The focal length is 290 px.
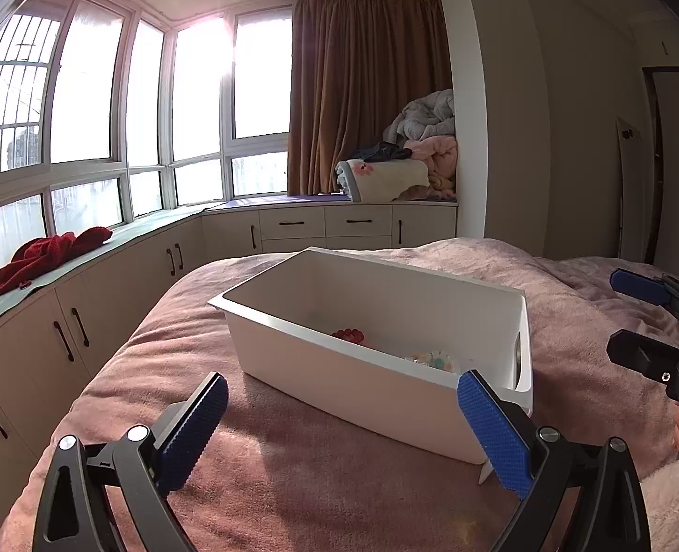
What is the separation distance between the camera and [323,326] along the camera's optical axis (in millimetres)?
397

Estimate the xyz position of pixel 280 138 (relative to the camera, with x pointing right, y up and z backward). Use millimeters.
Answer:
(-428, 1015, -1912)

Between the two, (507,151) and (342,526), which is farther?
(507,151)

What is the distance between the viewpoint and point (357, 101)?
1.689 metres

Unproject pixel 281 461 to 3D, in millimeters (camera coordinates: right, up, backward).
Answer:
(-51, -158, -207)

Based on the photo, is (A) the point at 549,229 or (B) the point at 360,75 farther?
(B) the point at 360,75

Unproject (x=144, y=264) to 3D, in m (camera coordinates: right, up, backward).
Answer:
(-0.792, 0.059, -0.974)

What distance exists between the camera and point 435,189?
60.33 inches

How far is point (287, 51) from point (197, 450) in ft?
7.957

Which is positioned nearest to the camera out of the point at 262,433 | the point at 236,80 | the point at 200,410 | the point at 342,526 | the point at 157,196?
the point at 200,410

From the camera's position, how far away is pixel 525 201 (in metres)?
1.130

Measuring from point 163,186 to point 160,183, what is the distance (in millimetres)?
46

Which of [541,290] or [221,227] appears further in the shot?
[221,227]

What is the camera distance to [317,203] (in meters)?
1.482

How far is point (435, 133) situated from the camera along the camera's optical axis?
1.411m

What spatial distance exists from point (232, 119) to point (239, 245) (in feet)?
3.599

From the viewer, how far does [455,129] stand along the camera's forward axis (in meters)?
1.388

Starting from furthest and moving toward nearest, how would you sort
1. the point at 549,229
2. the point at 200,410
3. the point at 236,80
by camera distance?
the point at 236,80 > the point at 549,229 > the point at 200,410

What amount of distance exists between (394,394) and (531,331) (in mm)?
253

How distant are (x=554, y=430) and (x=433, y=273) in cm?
26.5

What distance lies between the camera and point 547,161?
1.053m

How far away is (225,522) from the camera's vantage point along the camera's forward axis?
0.146 m

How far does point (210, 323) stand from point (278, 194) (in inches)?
70.60
